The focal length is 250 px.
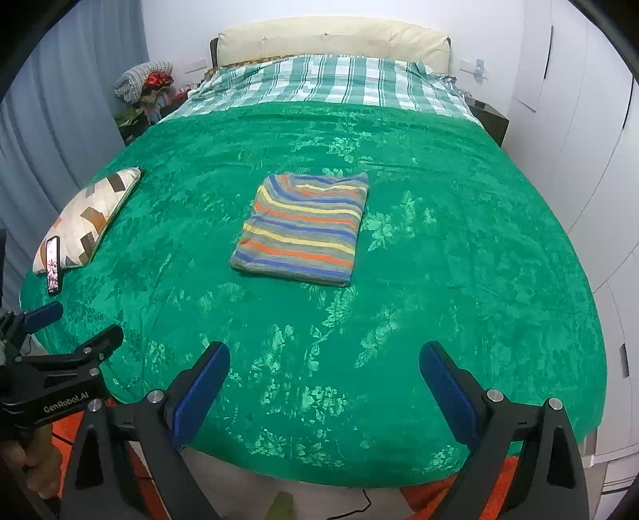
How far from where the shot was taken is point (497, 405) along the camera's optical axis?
6.6 cm

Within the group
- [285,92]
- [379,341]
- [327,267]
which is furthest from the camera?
[285,92]

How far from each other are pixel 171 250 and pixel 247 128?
57.2 cm

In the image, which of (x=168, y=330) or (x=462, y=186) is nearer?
(x=168, y=330)

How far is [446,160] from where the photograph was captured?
0.562 metres

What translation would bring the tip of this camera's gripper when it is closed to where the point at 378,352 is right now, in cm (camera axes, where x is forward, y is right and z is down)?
(16.9, 7.0, 6.1)

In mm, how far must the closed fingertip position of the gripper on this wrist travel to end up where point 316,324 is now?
195

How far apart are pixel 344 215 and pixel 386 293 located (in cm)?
15.3

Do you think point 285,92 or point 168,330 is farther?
point 285,92

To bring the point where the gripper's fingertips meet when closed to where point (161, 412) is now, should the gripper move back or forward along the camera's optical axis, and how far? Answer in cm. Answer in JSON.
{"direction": "back", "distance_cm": 6.2}

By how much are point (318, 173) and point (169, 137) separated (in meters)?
0.825

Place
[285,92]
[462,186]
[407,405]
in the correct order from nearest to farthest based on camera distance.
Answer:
[407,405], [462,186], [285,92]

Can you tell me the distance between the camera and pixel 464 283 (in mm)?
349

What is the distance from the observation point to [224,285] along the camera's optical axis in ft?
1.175

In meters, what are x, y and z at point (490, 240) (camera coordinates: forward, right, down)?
(0.398, 0.331, -0.070)

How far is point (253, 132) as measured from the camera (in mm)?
695

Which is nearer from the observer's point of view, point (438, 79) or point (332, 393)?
point (332, 393)

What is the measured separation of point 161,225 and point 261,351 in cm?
37.4

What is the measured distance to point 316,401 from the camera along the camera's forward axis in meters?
0.267

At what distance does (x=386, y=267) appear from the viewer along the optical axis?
1.209ft

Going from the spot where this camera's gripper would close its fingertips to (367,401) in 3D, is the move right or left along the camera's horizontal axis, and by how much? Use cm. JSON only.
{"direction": "right", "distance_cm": 5.3}

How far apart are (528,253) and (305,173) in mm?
524

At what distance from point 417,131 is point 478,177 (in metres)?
0.288

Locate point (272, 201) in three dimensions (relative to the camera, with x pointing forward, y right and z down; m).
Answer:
(0.438, -0.092, -0.140)

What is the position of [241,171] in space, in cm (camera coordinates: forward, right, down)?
(54.3, -20.0, -25.6)

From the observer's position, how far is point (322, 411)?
0.261 m

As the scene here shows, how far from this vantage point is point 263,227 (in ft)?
1.283
